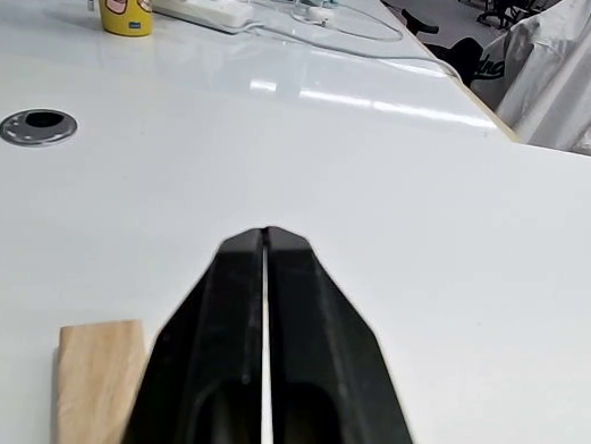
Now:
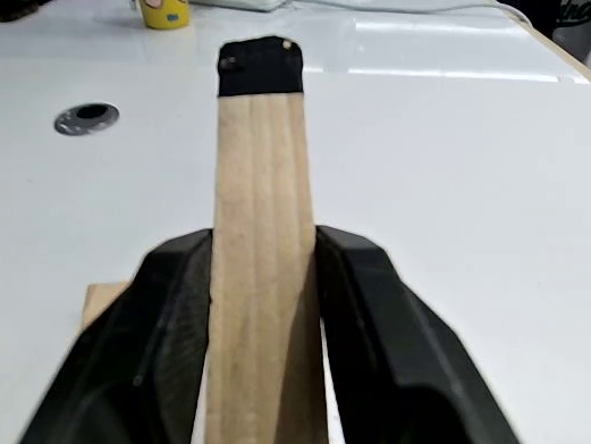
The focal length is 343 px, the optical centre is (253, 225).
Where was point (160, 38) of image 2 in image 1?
[119, 44]
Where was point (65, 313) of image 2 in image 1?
[21, 358]
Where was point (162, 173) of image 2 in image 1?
[129, 196]
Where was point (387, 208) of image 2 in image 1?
[351, 247]
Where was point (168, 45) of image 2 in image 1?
[129, 54]
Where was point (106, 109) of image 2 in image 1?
[61, 118]
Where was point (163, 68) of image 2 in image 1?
[125, 79]
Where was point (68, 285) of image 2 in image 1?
[23, 324]
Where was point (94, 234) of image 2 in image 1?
[53, 263]
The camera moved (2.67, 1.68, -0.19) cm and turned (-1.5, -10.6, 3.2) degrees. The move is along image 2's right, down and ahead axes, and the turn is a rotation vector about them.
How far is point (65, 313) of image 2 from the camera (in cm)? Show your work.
Same point in image 1: (21, 358)
Lens distortion: small
Without the rotation = (21, 358) rotated by (1.5, 10.6, -3.2) degrees = (112, 345)
Shift in x = 112 - 65 = 47 px
Pixels from centre = 112 - 253 = -141 px
Depth = (focal length * move right - pixels from centre * move ahead) / shift = (343 * 2.67 - (-141) * (-0.19)) / 47 = (915.81 - 26.79) / 47 = 889.02 / 47 = 18.9 cm
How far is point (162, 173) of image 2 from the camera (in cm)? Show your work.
Same point in image 1: (129, 196)
Lens distortion: small
Without the rotation = (129, 196) rotated by (1.5, 10.6, -3.2) degrees = (195, 193)
Shift in x = 195 - 162 = 33 px
Pixels from centre = 195 - 253 = -58 px
Depth = (focal length * move right - pixels from centre * move ahead) / shift = (343 * 2.67 - (-58) * (-0.19)) / 33 = (915.81 - 11.02) / 33 = 904.79 / 33 = 27.4 cm
